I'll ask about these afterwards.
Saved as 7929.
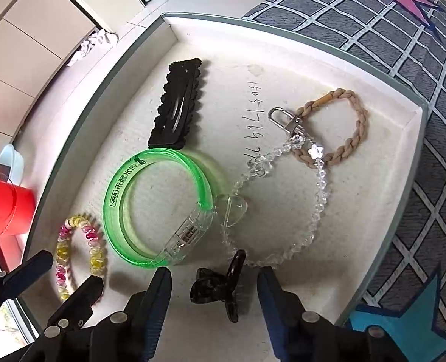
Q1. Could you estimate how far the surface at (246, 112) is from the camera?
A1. Approximately 15.2 cm.

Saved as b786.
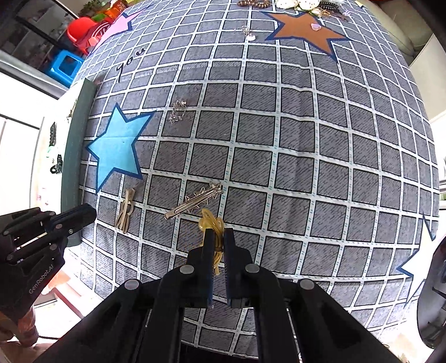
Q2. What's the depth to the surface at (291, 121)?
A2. Approximately 16.7 cm.

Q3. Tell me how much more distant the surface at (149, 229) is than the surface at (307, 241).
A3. Approximately 3.2 cm.

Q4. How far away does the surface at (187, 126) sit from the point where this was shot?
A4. Approximately 18.9 cm.

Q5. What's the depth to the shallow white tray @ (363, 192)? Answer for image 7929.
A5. Approximately 12.4 cm.

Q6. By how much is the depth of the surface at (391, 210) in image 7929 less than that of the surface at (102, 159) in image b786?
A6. 11.1 cm.

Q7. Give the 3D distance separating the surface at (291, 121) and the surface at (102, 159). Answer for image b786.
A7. Approximately 24.6 cm.

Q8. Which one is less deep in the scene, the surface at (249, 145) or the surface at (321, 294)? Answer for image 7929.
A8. The surface at (321, 294).

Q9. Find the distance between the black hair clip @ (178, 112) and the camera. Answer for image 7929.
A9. Approximately 15.8 cm.

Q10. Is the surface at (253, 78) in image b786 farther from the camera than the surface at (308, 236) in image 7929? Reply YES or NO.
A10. YES.

